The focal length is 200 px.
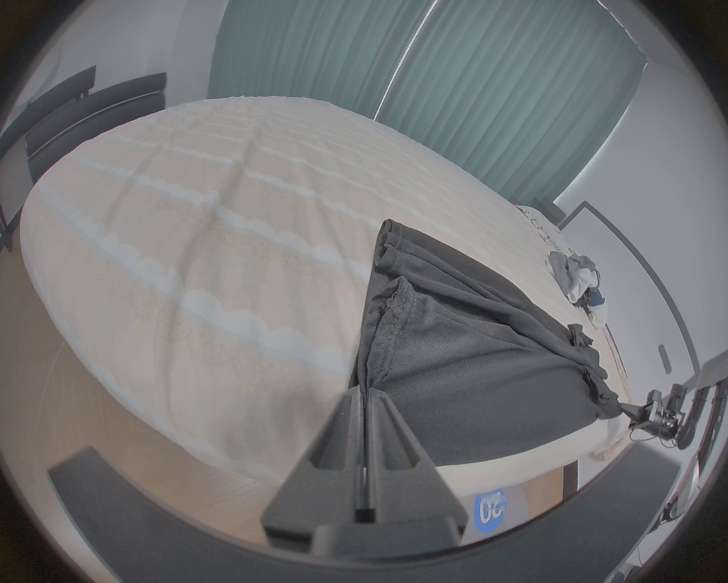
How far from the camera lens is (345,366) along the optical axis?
10.9cm

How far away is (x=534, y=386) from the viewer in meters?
0.157

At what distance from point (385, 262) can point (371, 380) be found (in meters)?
0.091

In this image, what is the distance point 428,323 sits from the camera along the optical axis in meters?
0.141

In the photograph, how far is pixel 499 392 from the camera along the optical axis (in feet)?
0.450

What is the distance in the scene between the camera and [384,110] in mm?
1117

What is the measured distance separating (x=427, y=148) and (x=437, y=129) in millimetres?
528

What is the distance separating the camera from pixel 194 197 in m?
0.124

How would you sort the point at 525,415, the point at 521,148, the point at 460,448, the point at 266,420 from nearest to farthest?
the point at 266,420 < the point at 460,448 < the point at 525,415 < the point at 521,148

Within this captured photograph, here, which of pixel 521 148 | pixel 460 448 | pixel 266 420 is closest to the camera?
pixel 266 420

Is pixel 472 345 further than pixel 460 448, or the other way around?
pixel 472 345

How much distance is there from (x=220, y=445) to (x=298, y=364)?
0.057 m

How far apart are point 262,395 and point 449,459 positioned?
12.1 centimetres

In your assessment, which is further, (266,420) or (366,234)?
(366,234)

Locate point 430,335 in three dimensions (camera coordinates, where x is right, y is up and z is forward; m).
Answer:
(0.049, -0.032, 0.137)

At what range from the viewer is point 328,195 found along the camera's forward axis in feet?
0.671

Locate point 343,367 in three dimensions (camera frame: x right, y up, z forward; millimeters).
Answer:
(-11, -43, 108)

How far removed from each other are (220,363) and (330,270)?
94mm

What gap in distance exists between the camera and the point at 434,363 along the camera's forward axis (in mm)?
127

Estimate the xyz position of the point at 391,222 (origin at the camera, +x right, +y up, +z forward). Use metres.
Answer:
(0.027, 0.067, 0.183)

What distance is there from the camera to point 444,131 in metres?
1.154

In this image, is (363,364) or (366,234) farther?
(366,234)

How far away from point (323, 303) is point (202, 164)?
20.6 centimetres
